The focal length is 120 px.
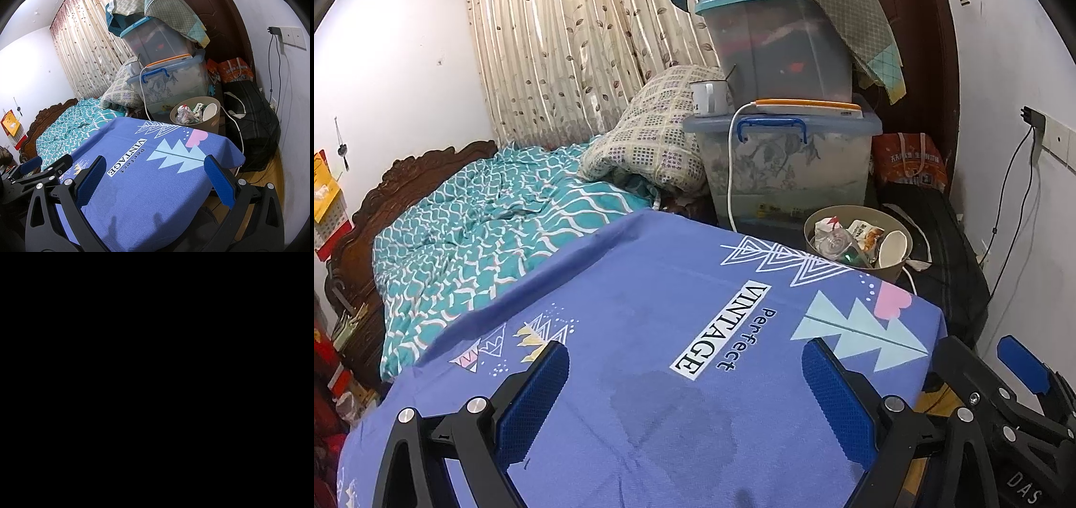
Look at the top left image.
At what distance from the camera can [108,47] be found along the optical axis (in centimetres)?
124.4

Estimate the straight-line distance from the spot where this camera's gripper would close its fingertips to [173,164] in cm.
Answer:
15.7

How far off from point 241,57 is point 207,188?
1281mm

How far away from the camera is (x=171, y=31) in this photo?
467 mm

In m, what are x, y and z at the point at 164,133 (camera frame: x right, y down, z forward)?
(0.032, 0.029, 0.385)

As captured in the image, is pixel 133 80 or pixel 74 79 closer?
pixel 133 80

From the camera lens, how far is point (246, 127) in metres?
0.516

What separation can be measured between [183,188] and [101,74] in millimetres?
1844

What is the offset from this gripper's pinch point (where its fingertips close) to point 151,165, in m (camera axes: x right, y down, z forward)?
(-0.011, 0.068, 0.166)

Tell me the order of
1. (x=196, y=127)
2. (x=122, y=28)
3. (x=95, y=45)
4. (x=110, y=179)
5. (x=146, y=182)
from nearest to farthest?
(x=146, y=182), (x=110, y=179), (x=196, y=127), (x=122, y=28), (x=95, y=45)

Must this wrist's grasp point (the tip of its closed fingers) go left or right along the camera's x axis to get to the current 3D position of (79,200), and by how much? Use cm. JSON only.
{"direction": "left", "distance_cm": 5.4}

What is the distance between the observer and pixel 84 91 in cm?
202.0

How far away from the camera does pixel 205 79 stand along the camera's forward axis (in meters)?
0.603

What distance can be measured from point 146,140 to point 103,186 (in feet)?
0.681

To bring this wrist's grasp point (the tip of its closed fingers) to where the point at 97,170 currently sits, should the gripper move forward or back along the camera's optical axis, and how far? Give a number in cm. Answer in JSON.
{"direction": "back", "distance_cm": 3.6}

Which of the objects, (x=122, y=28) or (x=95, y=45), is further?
(x=95, y=45)

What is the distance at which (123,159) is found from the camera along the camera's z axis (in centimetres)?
36.1

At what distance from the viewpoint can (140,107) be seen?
34.24 inches

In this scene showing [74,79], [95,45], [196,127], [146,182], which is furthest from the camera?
[74,79]

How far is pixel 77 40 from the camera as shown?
1.296m

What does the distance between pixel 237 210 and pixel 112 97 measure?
862 millimetres

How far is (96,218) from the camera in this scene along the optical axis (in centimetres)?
19.6

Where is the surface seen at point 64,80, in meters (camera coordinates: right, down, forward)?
(-1.962, -0.960, 1.919)

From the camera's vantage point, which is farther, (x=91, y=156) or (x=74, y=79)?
(x=74, y=79)

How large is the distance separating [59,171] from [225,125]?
71.3 cm

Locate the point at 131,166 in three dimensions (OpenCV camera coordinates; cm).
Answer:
(-6.6, 12.0, 31.8)

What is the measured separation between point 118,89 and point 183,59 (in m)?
0.496
